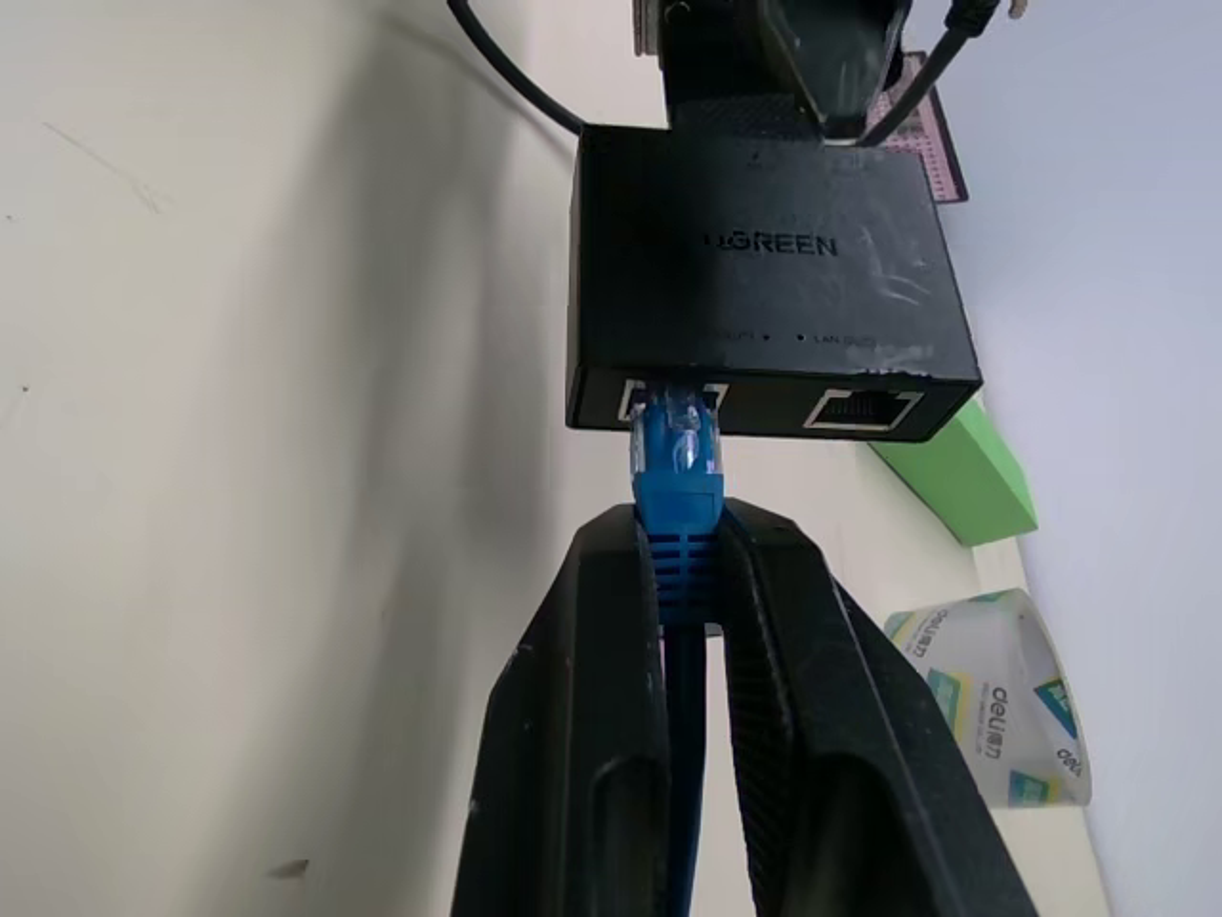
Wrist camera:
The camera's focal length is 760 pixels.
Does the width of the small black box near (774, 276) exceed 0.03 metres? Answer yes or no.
Yes
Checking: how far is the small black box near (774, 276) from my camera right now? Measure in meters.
Around 0.106 metres
